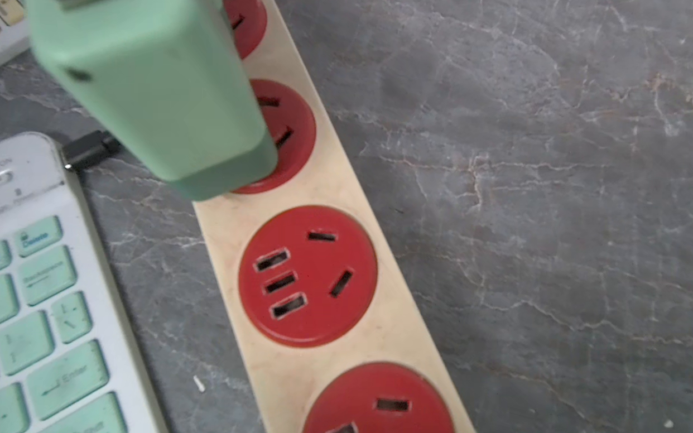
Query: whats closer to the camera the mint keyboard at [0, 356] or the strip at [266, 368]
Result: The strip
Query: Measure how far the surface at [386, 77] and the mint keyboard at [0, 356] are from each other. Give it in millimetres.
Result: Approximately 159 millimeters
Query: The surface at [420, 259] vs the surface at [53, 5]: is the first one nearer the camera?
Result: No
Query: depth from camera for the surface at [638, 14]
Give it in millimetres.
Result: Approximately 160 millimeters
